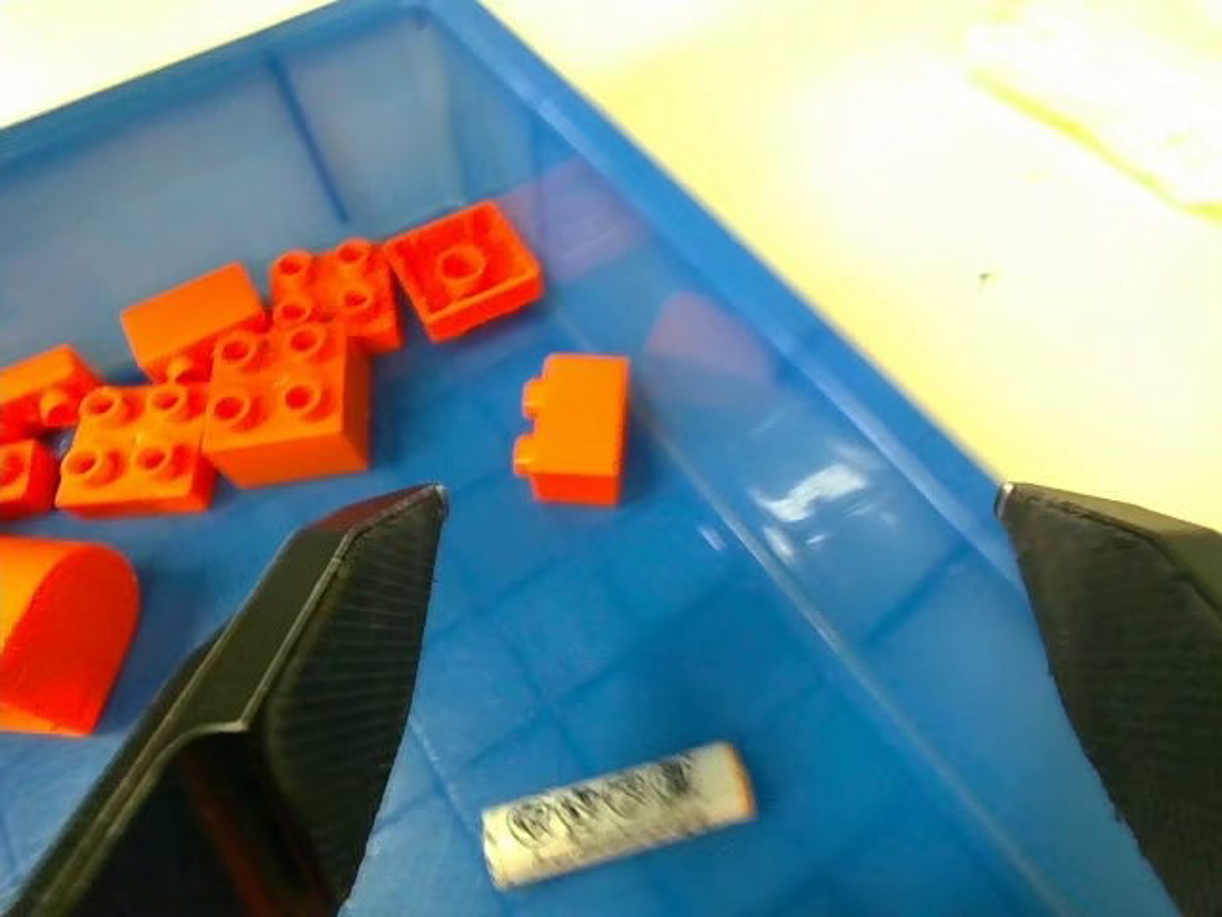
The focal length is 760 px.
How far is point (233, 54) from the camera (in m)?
0.17
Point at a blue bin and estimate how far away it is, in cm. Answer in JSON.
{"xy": [799, 593], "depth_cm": 15.7}
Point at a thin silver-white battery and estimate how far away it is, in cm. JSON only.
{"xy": [655, 803], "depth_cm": 13.5}
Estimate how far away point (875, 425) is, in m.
0.12
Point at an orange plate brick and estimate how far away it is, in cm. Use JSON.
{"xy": [569, 459], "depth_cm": 16.4}
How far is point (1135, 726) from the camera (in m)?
0.07
